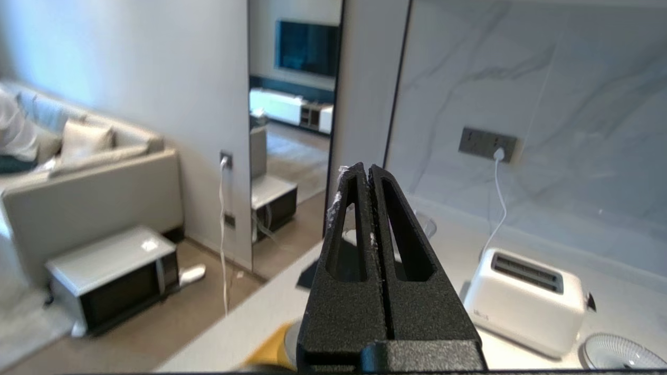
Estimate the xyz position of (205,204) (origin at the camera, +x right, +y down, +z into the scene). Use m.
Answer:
(-0.855, 0.115, 2.262)

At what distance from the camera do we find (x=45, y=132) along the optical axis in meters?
2.62

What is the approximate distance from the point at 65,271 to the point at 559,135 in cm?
221.6

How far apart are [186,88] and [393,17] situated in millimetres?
1332

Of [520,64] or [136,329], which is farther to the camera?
[136,329]

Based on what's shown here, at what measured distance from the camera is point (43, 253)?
1724 mm

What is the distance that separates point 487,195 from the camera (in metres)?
1.19

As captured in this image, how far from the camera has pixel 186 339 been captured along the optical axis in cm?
170.4

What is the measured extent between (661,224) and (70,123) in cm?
320.4

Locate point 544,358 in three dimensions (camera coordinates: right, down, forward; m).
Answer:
(0.481, 0.391, 0.763)

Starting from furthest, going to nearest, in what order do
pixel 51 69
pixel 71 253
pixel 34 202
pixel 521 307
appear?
pixel 51 69
pixel 71 253
pixel 34 202
pixel 521 307

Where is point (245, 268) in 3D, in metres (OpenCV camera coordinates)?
(-0.576, 0.531, 2.223)

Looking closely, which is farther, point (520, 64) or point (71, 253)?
point (71, 253)

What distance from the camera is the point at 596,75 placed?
93.4 centimetres

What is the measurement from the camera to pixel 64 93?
8.997 ft

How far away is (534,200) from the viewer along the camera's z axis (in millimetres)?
1120

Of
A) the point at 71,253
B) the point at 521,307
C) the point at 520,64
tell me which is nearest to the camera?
the point at 521,307

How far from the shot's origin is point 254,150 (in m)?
2.88

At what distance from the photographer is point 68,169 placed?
5.875 ft

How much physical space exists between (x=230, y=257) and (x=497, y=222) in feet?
5.66

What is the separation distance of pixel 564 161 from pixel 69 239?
2.29 m

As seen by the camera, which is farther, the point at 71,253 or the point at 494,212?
the point at 71,253

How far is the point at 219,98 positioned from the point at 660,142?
1.81 metres
